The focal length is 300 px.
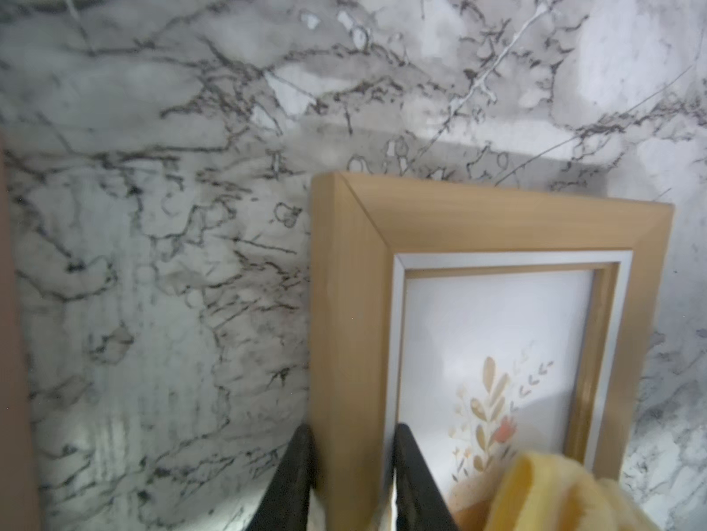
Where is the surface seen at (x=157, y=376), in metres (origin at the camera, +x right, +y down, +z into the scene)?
(-0.050, 0.026, 0.073)

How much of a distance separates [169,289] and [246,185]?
0.03 m

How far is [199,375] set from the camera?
0.254 ft

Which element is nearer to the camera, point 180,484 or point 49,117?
point 49,117

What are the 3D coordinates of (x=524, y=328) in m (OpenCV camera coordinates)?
(0.063, 0.022, 0.112)

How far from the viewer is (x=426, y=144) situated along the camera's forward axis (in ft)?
0.31

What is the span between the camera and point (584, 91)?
12.3 cm

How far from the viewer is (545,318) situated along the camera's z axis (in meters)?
0.12

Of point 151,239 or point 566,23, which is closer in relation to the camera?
point 151,239

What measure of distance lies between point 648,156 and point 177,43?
202 mm

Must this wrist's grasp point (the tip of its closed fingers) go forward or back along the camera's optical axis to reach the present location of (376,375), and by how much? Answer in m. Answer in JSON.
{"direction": "back", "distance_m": 0.018}

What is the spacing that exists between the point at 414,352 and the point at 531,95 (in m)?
0.10

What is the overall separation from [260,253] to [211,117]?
33 millimetres

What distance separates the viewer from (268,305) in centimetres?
8.2

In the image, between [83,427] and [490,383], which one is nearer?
[83,427]

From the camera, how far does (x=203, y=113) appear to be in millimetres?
69

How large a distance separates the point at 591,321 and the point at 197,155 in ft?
0.49

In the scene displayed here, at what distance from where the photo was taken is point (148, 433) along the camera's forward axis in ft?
0.24

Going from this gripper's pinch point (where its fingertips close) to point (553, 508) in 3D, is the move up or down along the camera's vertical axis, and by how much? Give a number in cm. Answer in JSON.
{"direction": "down", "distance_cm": 2.2}

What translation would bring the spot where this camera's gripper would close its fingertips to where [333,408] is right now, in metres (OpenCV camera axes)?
(-0.002, -0.019, -0.022)

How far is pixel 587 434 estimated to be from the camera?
0.13 meters

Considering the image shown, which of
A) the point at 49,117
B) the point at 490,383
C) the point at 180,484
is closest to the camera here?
the point at 49,117

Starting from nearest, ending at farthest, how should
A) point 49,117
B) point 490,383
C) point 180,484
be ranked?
point 49,117 < point 180,484 < point 490,383

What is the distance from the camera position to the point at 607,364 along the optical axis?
12.1cm

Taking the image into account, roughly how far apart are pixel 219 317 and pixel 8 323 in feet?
0.13

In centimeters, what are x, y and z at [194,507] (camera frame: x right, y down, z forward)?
(-4.6, 6.5, 8.3)

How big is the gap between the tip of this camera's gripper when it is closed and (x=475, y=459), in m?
0.06
